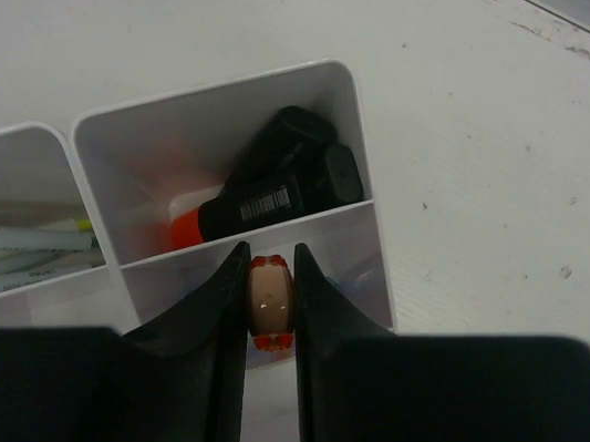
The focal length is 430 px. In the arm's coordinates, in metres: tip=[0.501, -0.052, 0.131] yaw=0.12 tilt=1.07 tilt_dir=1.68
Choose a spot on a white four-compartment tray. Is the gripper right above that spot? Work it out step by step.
White four-compartment tray: pixel (137, 162)
Spot straight below the gripper: (269, 276)
Error right in the picture ≈ -0.056 m
Error up in the picture ≈ 0.048 m
Picture right, in the arm's axes = (cos(yaw), sin(yaw)) = (cos(0.12), sin(0.12)) = (0.993, 0.120)
Picture up, in the arm's axes = (-sin(yaw), cos(yaw)) = (-0.120, 0.993)
Move = error right · picture right + error up · picture up = -0.056 · (0.993, 0.120) + 0.048 · (-0.120, 0.993) = (-0.061, 0.041) m
Target = tip + move = (0.501, -0.052) + (-0.061, 0.041) = (0.440, -0.011) m
Length of the move = √((-0.061)² + 0.041²) = 0.073 m
Lined up (within 0.02 m)? 0.073 ≥ 0.02, so no
